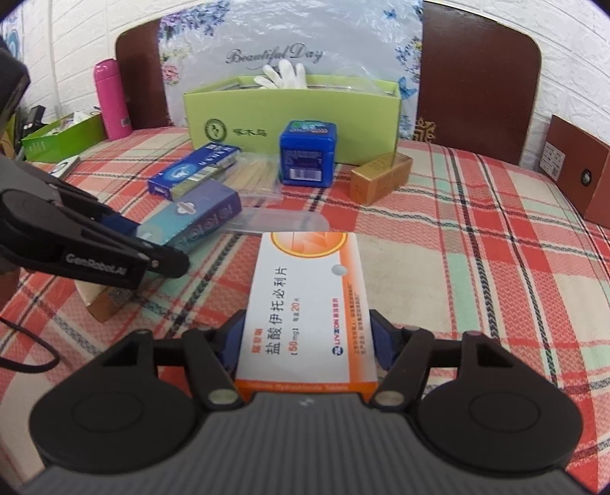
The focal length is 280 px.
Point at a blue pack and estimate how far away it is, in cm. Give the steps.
Location: (308, 143)
Opposite edges: (280, 151), (333, 155)
Apparent size = sqrt((333 - 280)^2 + (155 - 151)^2) = 53 px
Physical size ≈ 5.2 cm
Distance = focal length * physical size / apparent size = 280 * 5.2 / 53 = 27.5 cm
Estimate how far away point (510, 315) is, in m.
0.16
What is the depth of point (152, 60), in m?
0.43
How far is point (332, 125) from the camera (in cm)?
28.0
